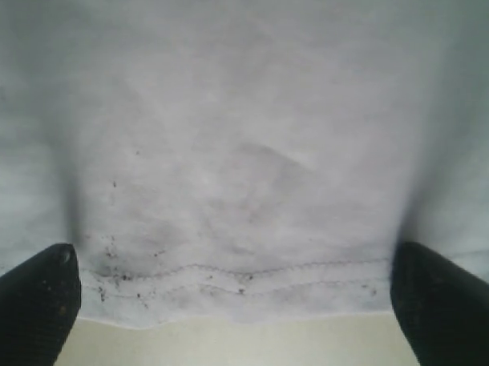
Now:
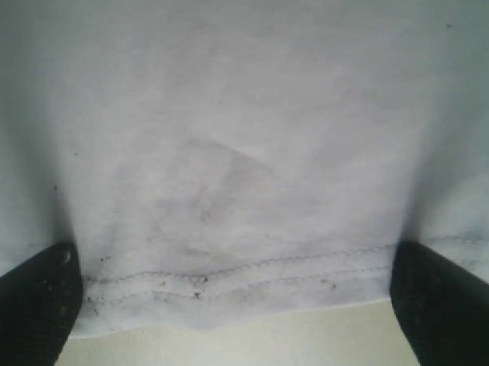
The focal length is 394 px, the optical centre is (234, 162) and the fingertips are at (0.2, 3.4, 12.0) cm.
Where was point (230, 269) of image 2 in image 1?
[273, 269]
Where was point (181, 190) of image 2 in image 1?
[231, 191]
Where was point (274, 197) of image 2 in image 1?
[318, 203]
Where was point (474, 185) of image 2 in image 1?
out of view
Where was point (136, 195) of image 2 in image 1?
[190, 193]
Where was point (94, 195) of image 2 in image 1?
[152, 193]
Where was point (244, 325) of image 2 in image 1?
[285, 324]
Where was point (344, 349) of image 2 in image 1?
[381, 355]
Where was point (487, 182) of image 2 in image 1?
out of view
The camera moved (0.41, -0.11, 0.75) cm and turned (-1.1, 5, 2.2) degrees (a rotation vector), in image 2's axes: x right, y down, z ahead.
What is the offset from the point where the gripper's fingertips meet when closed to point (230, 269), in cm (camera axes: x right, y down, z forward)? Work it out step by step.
Same point in image 1: (273, 269)
Lens distortion: small
Without the rotation = (273, 269) rotated by (1.1, -5, -2.2) degrees = (242, 259)
Disparity in x = 242 - 230 = 12 px
Pixels from centre = 242 - 234 = 8 px
Depth = (focal length * move right - pixels from centre * move ahead) / disparity = (394 * 0.41 - 8 * 0.75) / 12 = (161.54 - 6) / 12 = 155.54 / 12 = 13.0 cm
Right of the camera = (x - centre x) * depth / focal length = (230 - 234) * 13.0 / 394 = -0.1 cm
Down from the camera = (y - centre y) * depth / focal length = (269 - 162) * 13.0 / 394 = 3.5 cm
From the fingertips = (right, down, depth) - fingertips = (-0.1, 3.5, 13.0) - (0.2, 3.4, 12.0) = (-0.3, 0.1, 1.0) cm
Would the fingertips close on that exact spot? maybe
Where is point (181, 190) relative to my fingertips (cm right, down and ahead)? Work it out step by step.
Same point in image 1: (231, 191)
Lens distortion: small
Without the rotation = (231, 191) rotated by (1.1, -5, -2.2) degrees = (198, 184)
Disparity in x = 198 - 181 = 17 px
Pixels from centre = 198 - 234 = -36 px
Depth = (focal length * move right - pixels from centre * move ahead) / disparity = (394 * 0.41 - (-36) * 0.75) / 17 = (161.54 - (-27)) / 17 = 188.54 / 17 = 11.1 cm
Right of the camera = (x - centre x) * depth / focal length = (181 - 234) * 11.1 / 394 = -1.5 cm
Down from the camera = (y - centre y) * depth / focal length = (190 - 162) * 11.1 / 394 = 0.8 cm
From the fingertips = (right, down, depth) - fingertips = (-1.5, 0.8, 11.1) - (0.2, 3.4, 12.0) = (-1.7, -2.6, -0.9) cm
Would the fingertips close on that exact spot? no
